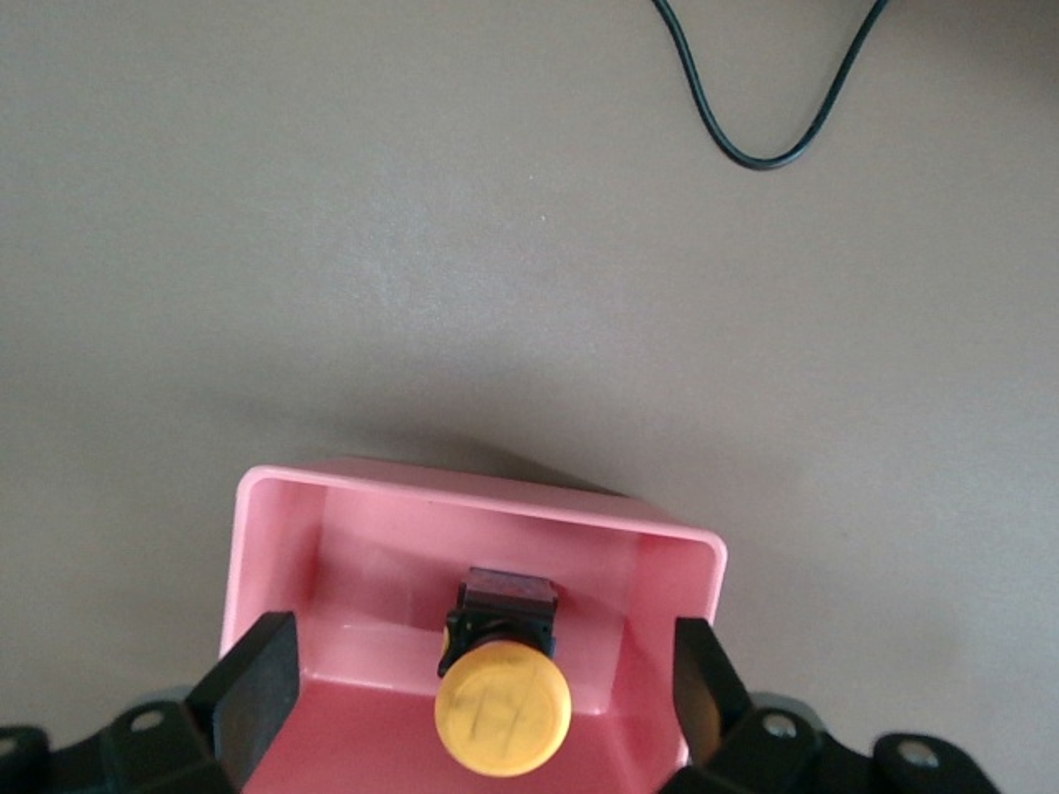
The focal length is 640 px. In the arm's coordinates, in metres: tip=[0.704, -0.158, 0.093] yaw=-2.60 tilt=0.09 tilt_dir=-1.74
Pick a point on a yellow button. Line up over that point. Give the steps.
Yellow button: pixel (502, 707)
Where the gripper would land: (491, 535)
Error right in the picture ≈ 0.003 m
Error up in the picture ≈ -0.028 m
Picture right, in the arm's axes = (cos(yaw), sin(yaw)) = (cos(-2.60), sin(-2.60)) = (-0.857, -0.516)
Picture up, in the arm's axes = (-sin(yaw), cos(yaw)) = (0.516, -0.857)
Move = error right · picture right + error up · picture up = 0.003 · (-0.857, -0.516) + (-0.028) · (0.516, -0.857) = (-0.017, 0.022) m
Goal = tip + move = (0.704, -0.158) + (-0.017, 0.022) = (0.687, -0.136) m
Distance to move = √((-0.017)² + 0.022²) = 0.028 m
Lined up already (within 0.02 m)? 0.028 ≥ 0.02, so no
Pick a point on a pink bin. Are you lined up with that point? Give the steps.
Pink bin: pixel (354, 545)
Where the gripper would land: (491, 535)
Error right in the picture ≈ -0.055 m
Error up in the picture ≈ -0.003 m
Picture right, in the arm's axes = (cos(yaw), sin(yaw)) = (cos(-2.60), sin(-2.60)) = (-0.857, -0.516)
Picture up, in the arm's axes = (-sin(yaw), cos(yaw)) = (0.516, -0.857)
Move = error right · picture right + error up · picture up = -0.055 · (-0.857, -0.516) + (-0.003) · (0.516, -0.857) = (0.046, 0.031) m
Goal = tip + move = (0.704, -0.158) + (0.046, 0.031) = (0.750, -0.127) m
Distance to move = √(0.046² + 0.031²) = 0.055 m
Lined up (within 0.02 m)? 0.055 ≥ 0.02, so no
